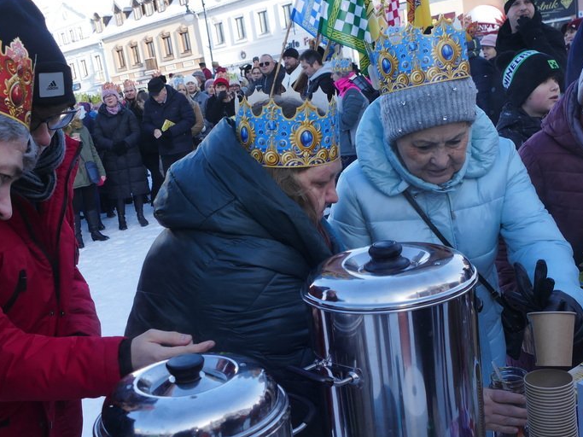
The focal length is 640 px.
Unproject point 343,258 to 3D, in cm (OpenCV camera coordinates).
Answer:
(9, 7, 113)

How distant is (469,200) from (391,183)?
0.24 m

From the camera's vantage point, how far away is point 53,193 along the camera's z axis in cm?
161

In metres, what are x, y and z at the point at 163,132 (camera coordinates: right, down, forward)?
(-1.71, -1.14, 8.75)

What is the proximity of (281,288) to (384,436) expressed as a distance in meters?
0.41

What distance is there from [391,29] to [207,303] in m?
1.08

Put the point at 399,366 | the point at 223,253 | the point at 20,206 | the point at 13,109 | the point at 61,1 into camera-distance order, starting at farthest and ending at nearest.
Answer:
the point at 61,1, the point at 20,206, the point at 223,253, the point at 13,109, the point at 399,366

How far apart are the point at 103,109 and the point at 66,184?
730 cm

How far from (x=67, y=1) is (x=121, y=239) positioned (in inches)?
1874

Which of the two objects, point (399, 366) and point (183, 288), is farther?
point (183, 288)

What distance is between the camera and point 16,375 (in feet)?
4.12

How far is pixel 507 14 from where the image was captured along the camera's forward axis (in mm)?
4699

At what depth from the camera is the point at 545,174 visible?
2.43 meters

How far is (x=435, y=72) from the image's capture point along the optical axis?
1.82 meters

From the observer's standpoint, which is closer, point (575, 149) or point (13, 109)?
point (13, 109)

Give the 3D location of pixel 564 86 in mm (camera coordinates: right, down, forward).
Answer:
(1755, -842, 4182)

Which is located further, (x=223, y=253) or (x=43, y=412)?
(x=43, y=412)

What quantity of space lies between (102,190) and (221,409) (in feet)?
29.4

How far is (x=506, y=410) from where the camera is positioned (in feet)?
4.14

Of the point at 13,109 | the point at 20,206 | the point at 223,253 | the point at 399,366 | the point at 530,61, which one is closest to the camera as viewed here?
the point at 399,366

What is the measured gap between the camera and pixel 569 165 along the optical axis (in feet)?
7.85

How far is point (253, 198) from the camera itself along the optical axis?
4.37 feet

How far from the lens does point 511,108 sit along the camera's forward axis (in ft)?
12.3
